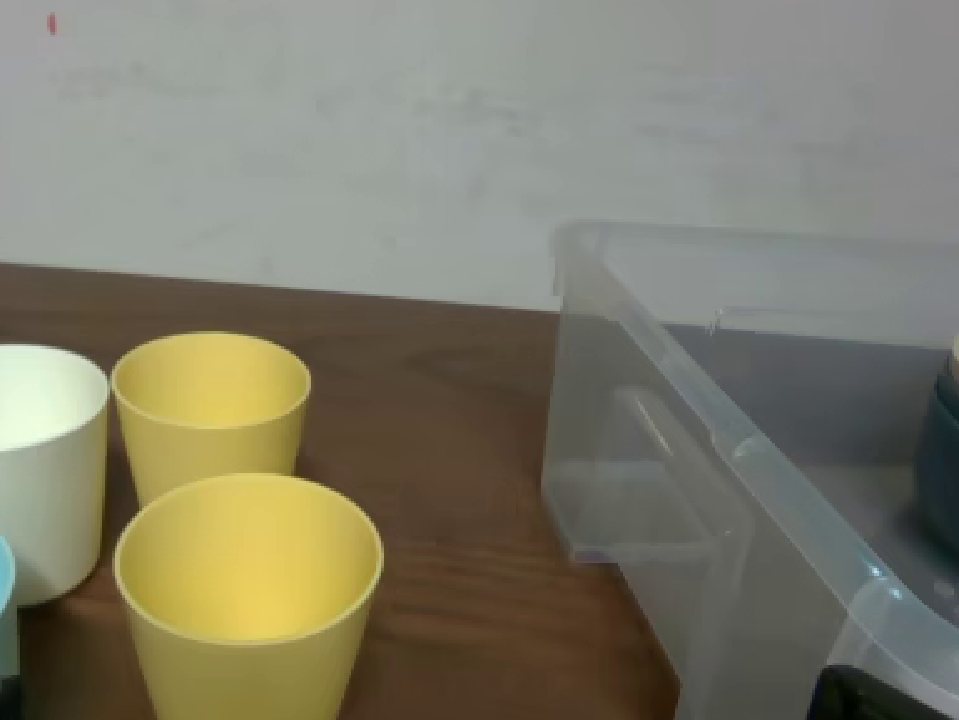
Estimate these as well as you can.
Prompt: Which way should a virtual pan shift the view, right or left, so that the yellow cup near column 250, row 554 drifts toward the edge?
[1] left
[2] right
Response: 2

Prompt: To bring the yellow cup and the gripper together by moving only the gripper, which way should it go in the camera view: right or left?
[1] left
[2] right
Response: 1

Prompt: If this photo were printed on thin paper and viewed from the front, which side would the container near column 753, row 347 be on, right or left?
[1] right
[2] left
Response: 1

